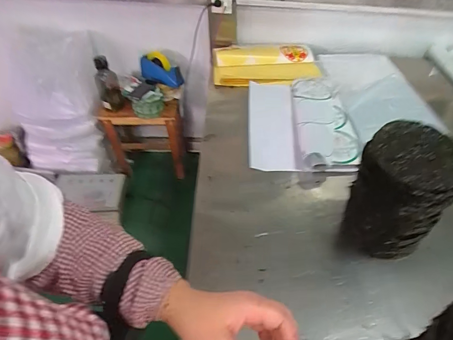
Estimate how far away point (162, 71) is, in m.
1.516
